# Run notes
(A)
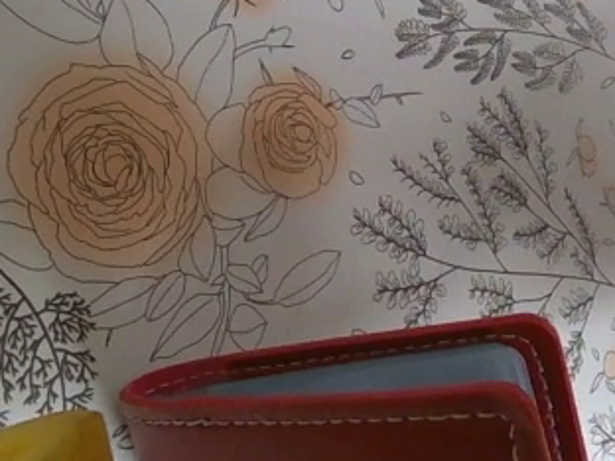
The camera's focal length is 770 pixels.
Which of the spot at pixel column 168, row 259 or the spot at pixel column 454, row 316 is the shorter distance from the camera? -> The spot at pixel column 168, row 259 is closer to the camera.
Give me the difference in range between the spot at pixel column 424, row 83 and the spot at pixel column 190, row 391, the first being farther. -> It's 6.5 centimetres farther away.
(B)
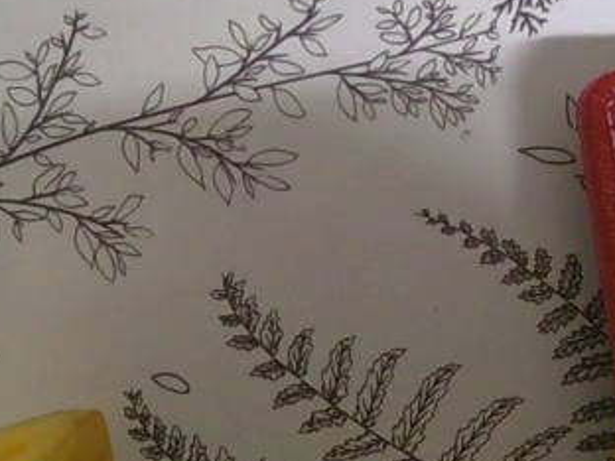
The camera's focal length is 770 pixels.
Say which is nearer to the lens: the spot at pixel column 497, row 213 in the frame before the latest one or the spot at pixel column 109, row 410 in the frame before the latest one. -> The spot at pixel column 109, row 410 in the frame before the latest one, I think.
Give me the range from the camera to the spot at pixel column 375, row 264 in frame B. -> That's 10.5 centimetres.
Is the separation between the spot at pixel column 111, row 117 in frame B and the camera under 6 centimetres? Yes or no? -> no
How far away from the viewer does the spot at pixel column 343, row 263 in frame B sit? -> Around 10.5 centimetres.
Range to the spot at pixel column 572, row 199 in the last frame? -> Roughly 10.4 centimetres.
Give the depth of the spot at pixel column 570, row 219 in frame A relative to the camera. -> It's about 23.6 centimetres away.
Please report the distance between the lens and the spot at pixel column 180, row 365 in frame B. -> 10.6 centimetres, roughly.
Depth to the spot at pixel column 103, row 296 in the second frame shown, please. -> The spot at pixel column 103, row 296 in the second frame shown sits about 10.5 centimetres away.
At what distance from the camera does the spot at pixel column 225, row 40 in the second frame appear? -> That's 10.2 centimetres.
